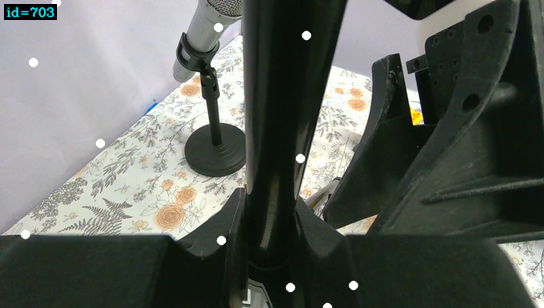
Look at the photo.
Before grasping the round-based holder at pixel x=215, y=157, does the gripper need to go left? yes
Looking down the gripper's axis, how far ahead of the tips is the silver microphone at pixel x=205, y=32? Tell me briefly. 19.5 centimetres.
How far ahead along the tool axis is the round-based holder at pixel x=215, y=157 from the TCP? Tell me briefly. 21.2 centimetres or so.
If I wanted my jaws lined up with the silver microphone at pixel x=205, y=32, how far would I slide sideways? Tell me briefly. Probably 6.7 centimetres to the left.
